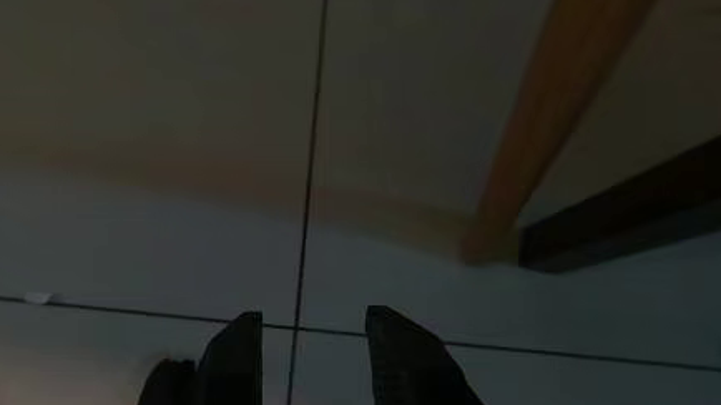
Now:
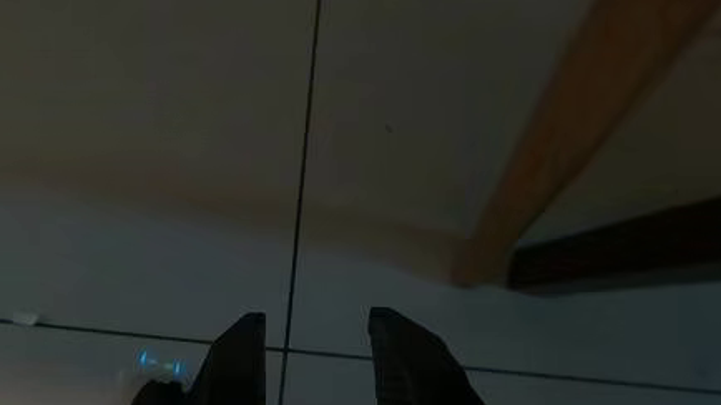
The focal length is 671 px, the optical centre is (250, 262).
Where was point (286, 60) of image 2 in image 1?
[295, 48]
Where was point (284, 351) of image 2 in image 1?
[295, 329]
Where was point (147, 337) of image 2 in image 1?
[158, 316]
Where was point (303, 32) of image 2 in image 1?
[311, 21]
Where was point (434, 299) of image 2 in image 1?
[445, 278]
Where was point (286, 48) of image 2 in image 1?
[295, 37]
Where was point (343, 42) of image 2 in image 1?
[351, 30]
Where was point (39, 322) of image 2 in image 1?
[50, 301]
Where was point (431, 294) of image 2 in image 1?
[441, 273]
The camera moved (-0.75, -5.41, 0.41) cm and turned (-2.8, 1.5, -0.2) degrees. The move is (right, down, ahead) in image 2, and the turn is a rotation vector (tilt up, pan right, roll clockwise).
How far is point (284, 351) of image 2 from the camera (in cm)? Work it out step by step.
In image 1: (295, 329)
Lens distortion: small
Corrected for the turn = (295, 329) rotated by (2.8, -1.5, 0.2) degrees = (277, 296)
Shift in y = 296 - 351 = -55 px
Pixels from centre = 296 - 262 = 34 px
Depth = (focal length · move down - pixels from centre · move ahead) / shift = (671 · (-5.41) - 34 · 0.41) / (-55) = (-3630.11 - 13.94) / (-55) = -3644.05 / (-55) = 66.3 cm
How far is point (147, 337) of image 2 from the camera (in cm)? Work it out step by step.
In image 1: (158, 316)
Lens distortion: small
Corrected for the turn = (158, 316) rotated by (2.8, -1.5, 0.2) degrees = (140, 283)
Shift in y = 283 - 337 = -54 px
Pixels from centre = 283 - 262 = 21 px
Depth = (focal length · move down - pixels from centre · move ahead) / shift = (671 · (-5.41) - 21 · 0.41) / (-54) = (-3630.11 - 8.61) / (-54) = -3638.72 / (-54) = 67.4 cm
